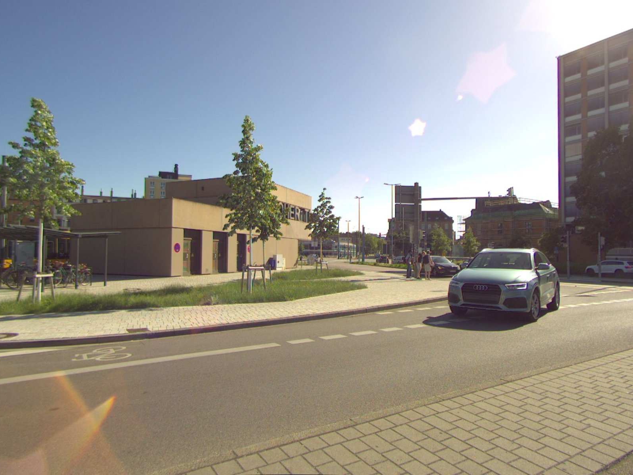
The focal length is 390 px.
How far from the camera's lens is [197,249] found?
25492mm

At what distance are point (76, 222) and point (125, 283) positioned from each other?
10.8 meters

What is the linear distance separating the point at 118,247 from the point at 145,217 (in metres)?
2.83

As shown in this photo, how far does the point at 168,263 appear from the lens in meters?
22.7

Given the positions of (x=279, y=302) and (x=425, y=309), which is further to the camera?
(x=279, y=302)

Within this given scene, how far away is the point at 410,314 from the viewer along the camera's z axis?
9.41 metres

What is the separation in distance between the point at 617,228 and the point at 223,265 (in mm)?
45971

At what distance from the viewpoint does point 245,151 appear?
13.8 meters

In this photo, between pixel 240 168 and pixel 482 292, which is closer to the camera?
pixel 482 292

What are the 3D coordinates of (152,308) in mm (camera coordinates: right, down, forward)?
(-4200, 1751, 9704)

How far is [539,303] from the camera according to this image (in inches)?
364

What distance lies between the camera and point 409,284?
17526 mm

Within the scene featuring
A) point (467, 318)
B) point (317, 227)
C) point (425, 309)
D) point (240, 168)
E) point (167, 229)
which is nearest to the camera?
point (467, 318)

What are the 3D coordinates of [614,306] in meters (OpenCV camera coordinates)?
(7.76, 1.74, 10.64)

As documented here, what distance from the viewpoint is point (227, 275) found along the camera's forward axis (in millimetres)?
23258

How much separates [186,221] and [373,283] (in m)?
12.4

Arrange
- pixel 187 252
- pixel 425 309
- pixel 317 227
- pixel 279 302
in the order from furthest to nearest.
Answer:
pixel 317 227
pixel 187 252
pixel 279 302
pixel 425 309

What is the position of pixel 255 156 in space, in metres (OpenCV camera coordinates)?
(-2.14, -2.72, 13.48)

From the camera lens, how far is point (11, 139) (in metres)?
10.5

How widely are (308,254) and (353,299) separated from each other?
157ft

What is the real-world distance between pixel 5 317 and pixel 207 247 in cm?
1774

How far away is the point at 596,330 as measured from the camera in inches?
295

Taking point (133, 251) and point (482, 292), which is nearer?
point (482, 292)
